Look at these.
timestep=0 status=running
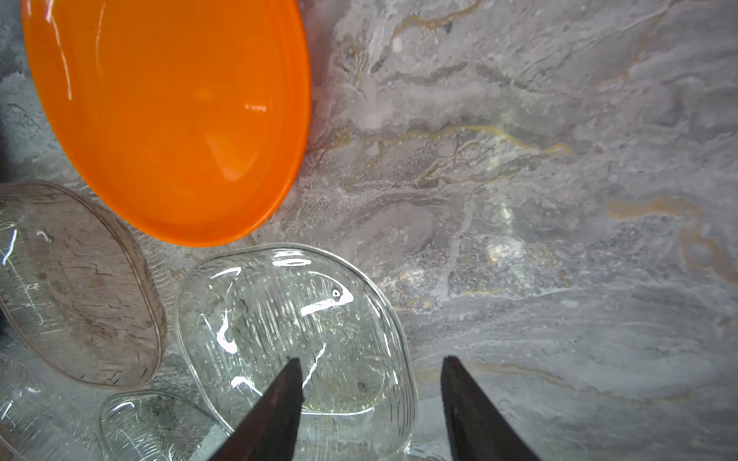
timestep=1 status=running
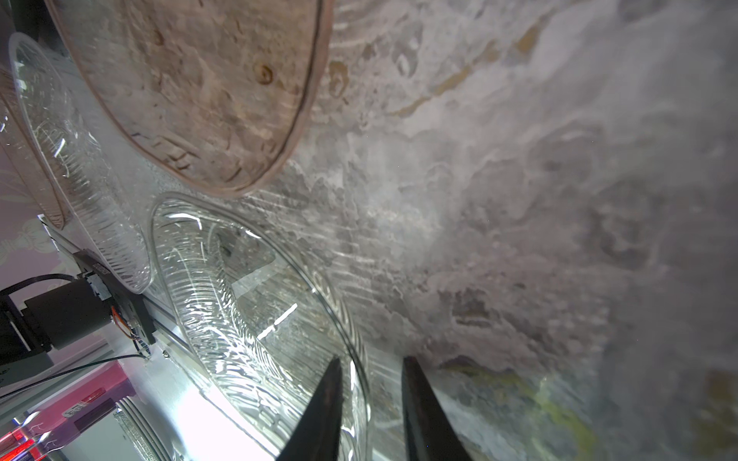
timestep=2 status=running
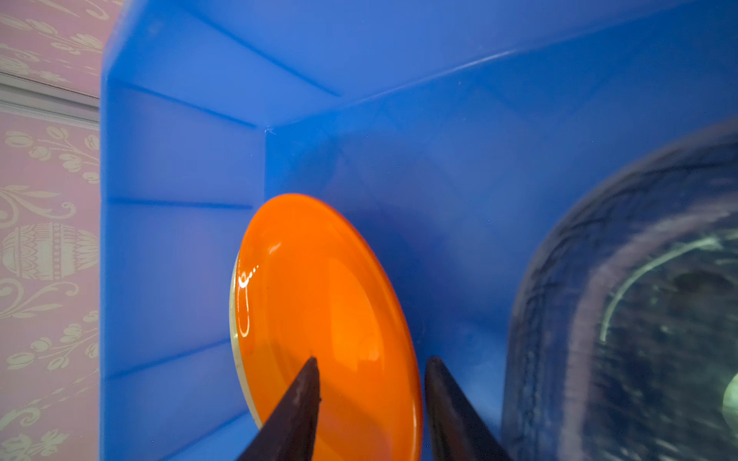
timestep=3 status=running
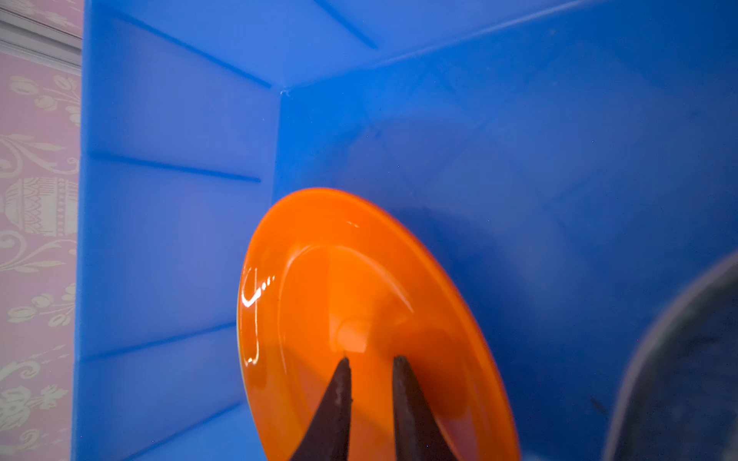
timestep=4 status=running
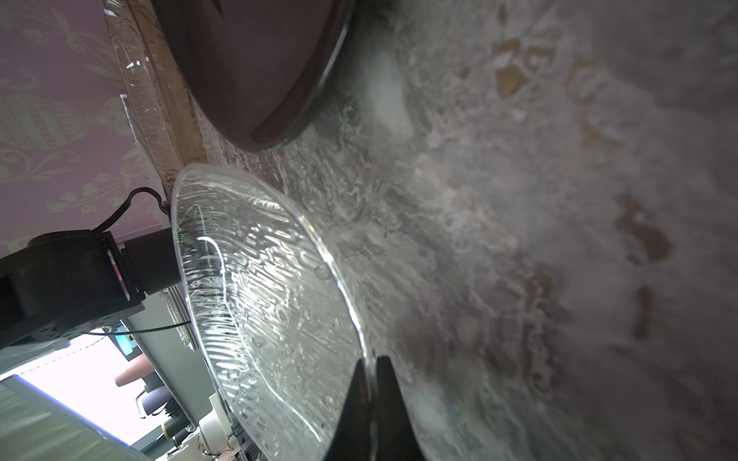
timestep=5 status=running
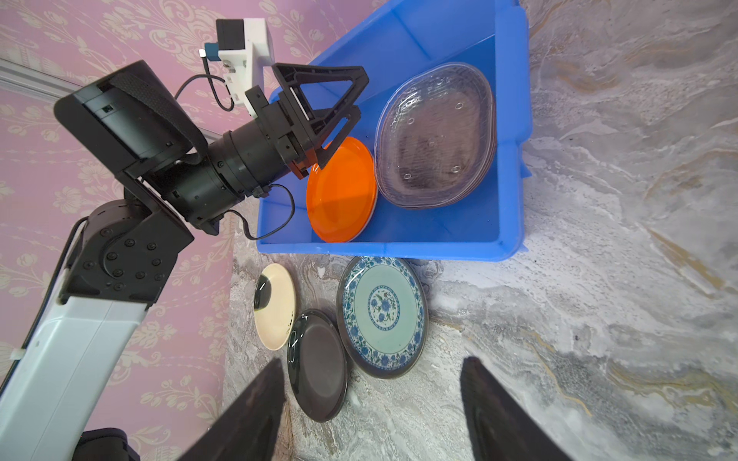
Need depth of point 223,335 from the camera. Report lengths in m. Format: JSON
{"estimate_m": 0.731}
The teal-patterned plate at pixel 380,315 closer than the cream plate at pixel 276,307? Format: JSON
{"estimate": true}
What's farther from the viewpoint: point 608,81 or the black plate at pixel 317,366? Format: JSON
{"estimate": "black plate at pixel 317,366"}
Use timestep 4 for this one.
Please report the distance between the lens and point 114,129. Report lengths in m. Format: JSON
{"estimate_m": 0.454}
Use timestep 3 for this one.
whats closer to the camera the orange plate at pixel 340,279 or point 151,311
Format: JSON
{"estimate": "orange plate at pixel 340,279"}
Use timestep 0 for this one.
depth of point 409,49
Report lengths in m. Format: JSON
{"estimate_m": 0.112}
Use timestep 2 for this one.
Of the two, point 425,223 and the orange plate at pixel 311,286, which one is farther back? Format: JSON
{"estimate": "orange plate at pixel 311,286"}
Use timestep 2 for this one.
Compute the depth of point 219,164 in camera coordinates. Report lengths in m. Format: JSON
{"estimate_m": 0.183}
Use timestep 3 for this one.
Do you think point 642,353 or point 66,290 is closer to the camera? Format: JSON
{"estimate": "point 642,353"}
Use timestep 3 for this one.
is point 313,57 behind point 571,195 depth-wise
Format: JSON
{"estimate": true}
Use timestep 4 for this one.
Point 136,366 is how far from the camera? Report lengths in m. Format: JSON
{"estimate_m": 0.976}
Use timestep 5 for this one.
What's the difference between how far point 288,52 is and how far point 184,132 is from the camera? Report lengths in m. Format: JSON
{"estimate_m": 0.243}
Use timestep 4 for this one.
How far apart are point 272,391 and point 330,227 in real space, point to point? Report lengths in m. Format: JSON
{"estimate_m": 0.128}
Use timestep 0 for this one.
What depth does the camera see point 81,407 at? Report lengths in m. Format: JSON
{"estimate_m": 0.245}
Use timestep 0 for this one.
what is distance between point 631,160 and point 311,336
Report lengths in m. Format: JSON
{"estimate_m": 0.181}
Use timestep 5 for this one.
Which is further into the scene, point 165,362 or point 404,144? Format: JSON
{"estimate": "point 165,362"}
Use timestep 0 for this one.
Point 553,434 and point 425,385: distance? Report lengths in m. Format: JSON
{"estimate_m": 0.076}
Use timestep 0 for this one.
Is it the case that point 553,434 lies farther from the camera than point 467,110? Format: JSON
{"estimate": true}
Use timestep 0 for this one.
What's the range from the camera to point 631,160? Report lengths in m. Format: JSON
{"estimate_m": 0.106}
